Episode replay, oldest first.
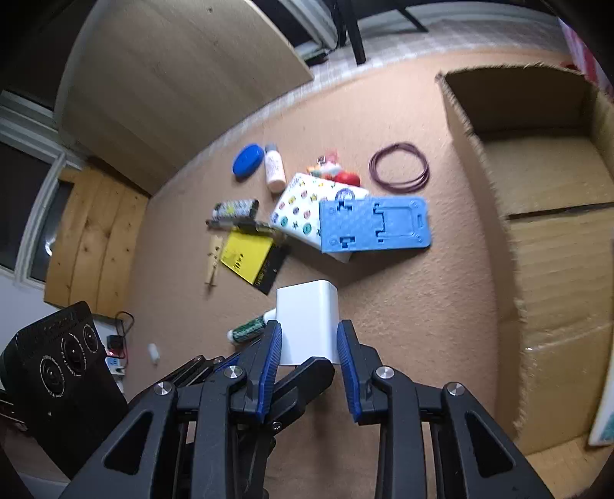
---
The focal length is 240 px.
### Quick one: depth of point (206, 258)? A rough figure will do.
0.29 m

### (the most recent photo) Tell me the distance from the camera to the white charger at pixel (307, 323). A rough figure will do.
0.12 m

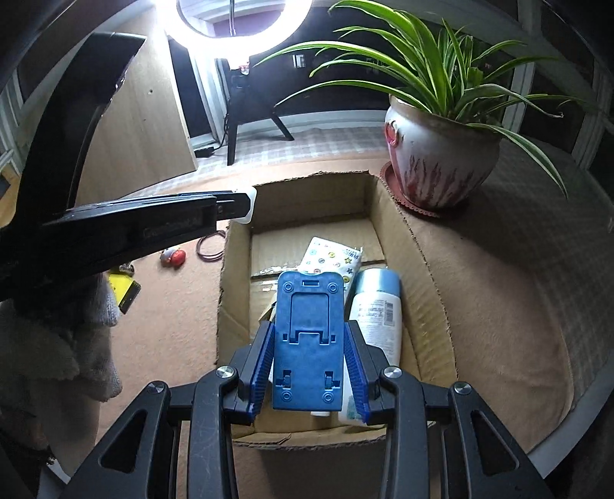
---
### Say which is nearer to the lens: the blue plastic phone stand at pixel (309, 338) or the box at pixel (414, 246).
the blue plastic phone stand

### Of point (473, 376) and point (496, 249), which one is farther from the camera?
point (496, 249)

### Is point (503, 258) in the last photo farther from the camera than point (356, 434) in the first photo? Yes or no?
yes

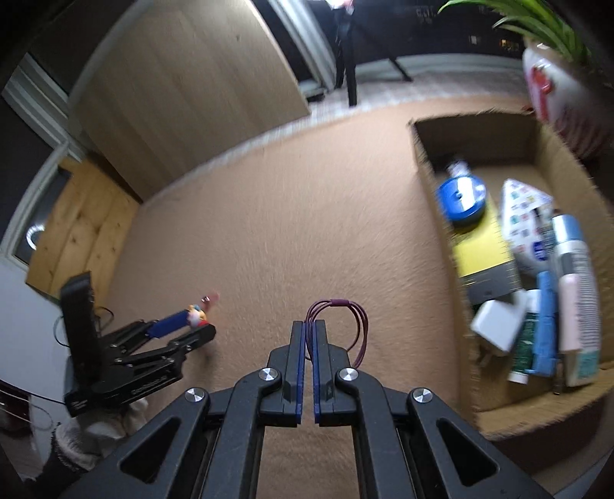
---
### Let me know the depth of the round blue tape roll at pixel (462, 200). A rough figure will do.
0.16 m

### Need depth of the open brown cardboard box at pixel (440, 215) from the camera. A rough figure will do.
0.14 m

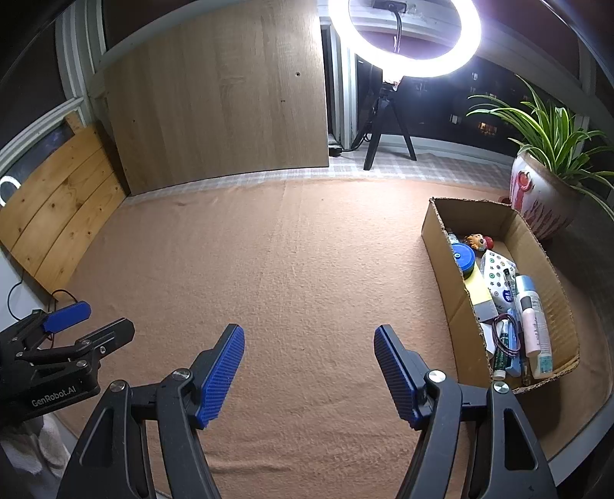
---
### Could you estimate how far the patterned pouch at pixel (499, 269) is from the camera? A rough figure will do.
0.23 m

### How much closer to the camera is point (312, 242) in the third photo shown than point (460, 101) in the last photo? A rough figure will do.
0.17 m

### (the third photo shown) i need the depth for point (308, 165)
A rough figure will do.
0.31 m

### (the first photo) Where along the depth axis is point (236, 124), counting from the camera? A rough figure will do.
0.37 m

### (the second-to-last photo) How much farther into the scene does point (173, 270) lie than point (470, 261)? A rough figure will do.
0.19 m

